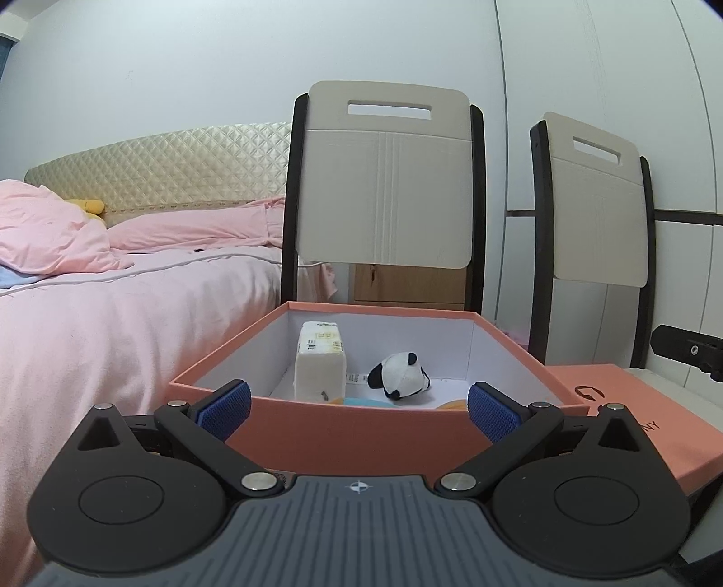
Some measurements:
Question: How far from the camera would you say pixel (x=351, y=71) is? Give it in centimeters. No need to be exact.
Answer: Roughly 123 centimeters from the viewpoint.

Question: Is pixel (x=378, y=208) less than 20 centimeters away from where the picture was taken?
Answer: no

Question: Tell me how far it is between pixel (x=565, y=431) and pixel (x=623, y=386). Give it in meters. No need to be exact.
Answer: The distance is about 0.50 meters.

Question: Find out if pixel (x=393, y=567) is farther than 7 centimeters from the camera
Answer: no

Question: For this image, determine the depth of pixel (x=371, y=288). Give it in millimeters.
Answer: 987 millimeters.

